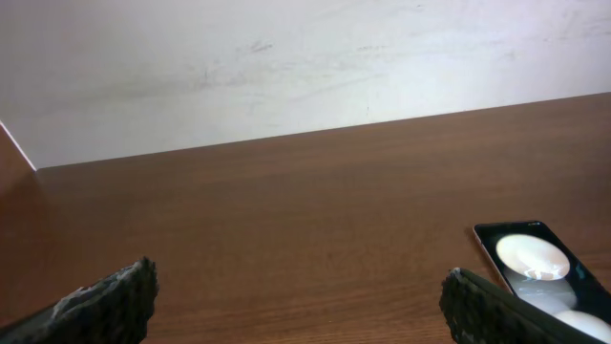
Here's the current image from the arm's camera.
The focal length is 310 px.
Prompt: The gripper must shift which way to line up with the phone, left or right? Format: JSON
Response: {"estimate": "right"}

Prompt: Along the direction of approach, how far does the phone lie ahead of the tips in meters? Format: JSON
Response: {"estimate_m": 0.130}

